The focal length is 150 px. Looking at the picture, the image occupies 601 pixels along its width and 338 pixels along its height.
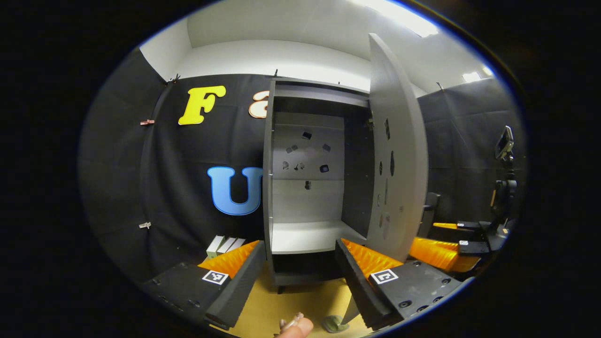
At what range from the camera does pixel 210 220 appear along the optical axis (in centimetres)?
73.7

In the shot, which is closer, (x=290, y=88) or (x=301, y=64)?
(x=290, y=88)

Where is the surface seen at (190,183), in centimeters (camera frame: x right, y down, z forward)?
(-63.4, 8.5, 71.3)

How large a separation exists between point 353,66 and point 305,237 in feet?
5.702

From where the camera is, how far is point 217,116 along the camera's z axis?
77.4 centimetres

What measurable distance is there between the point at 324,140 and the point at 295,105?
26.5 cm

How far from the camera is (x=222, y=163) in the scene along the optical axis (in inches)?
30.68

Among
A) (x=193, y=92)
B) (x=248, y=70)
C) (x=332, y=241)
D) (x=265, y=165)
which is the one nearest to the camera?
(x=265, y=165)

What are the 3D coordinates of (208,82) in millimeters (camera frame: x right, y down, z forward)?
(-643, -713, 748)

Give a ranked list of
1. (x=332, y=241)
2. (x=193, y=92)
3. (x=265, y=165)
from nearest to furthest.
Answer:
(x=265, y=165) → (x=332, y=241) → (x=193, y=92)

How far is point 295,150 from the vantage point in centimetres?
74.3

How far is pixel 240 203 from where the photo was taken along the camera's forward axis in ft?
2.615

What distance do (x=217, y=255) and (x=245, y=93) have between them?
3.409 feet

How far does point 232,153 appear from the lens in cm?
79.8

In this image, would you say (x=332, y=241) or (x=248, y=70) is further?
(x=248, y=70)

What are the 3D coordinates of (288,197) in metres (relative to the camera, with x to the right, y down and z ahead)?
(-0.050, 0.156, 0.740)

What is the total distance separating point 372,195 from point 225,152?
2.571ft

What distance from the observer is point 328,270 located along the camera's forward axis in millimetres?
501

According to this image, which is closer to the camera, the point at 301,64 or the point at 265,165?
the point at 265,165

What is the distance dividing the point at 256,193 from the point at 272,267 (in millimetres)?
497

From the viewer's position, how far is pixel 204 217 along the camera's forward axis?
0.728 meters

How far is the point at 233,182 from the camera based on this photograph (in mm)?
793

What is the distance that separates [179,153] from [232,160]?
363 millimetres
